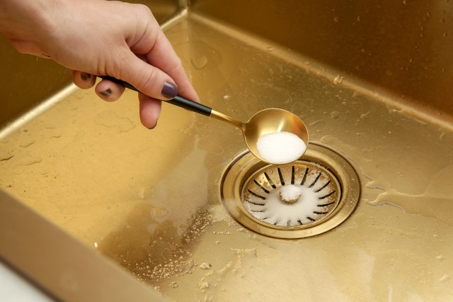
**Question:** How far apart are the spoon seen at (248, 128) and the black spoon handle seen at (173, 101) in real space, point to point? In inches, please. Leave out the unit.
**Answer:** 3.3

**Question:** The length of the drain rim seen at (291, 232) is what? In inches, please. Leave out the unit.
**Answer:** 4.1

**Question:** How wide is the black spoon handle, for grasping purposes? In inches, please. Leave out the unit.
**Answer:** 0.3

